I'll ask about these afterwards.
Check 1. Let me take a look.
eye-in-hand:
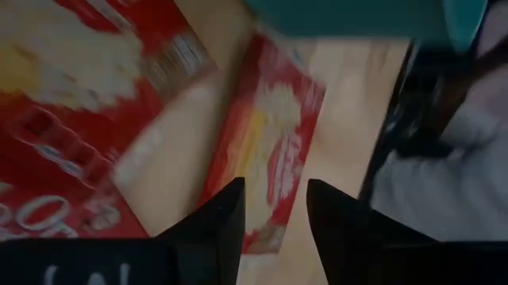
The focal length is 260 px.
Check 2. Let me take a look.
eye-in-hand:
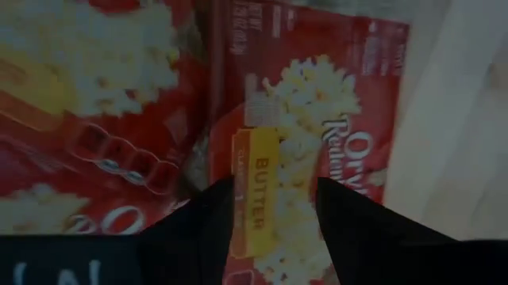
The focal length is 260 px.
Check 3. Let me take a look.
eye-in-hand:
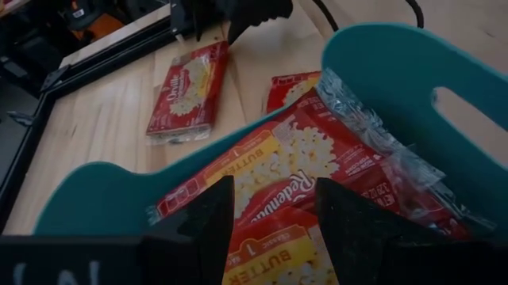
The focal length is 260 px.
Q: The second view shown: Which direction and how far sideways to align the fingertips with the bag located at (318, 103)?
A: Right 0.8 inches.
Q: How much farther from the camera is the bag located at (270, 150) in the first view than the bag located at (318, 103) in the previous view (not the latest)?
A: 3.3 inches.
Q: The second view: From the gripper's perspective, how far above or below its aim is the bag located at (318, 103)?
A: Up 1.2 inches.
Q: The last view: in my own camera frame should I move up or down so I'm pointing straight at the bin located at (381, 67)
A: Up.
